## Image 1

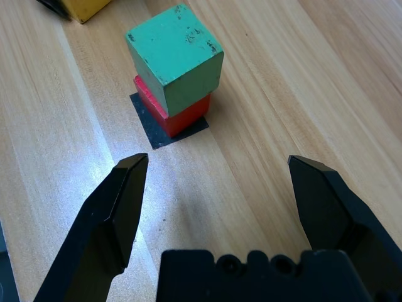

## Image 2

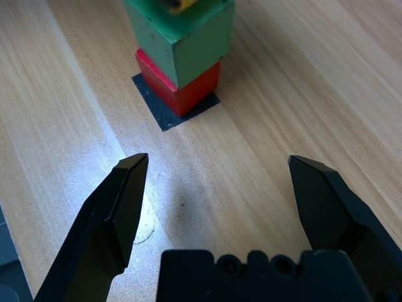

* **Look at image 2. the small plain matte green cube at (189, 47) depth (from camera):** 12.4 cm
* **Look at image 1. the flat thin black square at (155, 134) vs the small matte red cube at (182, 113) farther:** the flat thin black square
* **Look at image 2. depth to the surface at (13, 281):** 16.2 cm
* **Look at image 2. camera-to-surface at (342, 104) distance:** 18.6 cm
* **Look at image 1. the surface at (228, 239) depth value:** 18.1 cm
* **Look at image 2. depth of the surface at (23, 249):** 16.2 cm
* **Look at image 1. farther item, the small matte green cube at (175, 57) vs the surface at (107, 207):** the small matte green cube at (175, 57)
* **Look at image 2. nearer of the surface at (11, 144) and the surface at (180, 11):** the surface at (180, 11)
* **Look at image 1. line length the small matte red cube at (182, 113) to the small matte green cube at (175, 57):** 4.9 cm
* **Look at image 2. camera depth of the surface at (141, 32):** 13.4 cm
